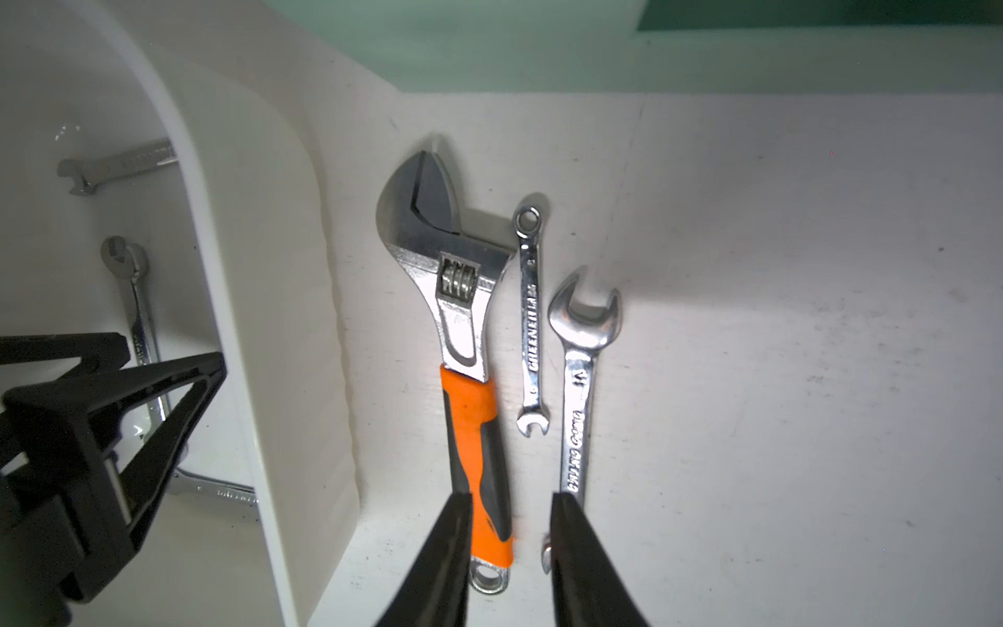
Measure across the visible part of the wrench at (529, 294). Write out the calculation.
Real size ≈ 9.1 cm
Edges: (528, 205), (532, 423)
Size in the image = √((532 − 528)² + (423 − 205)²) = 218 px
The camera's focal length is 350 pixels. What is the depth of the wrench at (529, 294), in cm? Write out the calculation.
Distance from the camera = focal length × real size / size in the image = 350 × 9.1 / 218 = 14.6 cm
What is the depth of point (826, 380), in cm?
14.0
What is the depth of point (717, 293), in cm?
13.7
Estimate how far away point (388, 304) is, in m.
0.159
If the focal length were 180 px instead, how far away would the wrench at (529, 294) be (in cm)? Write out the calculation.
Distance from the camera = focal length × real size / size in the image = 180 × 9.1 / 218 = 7.5 cm
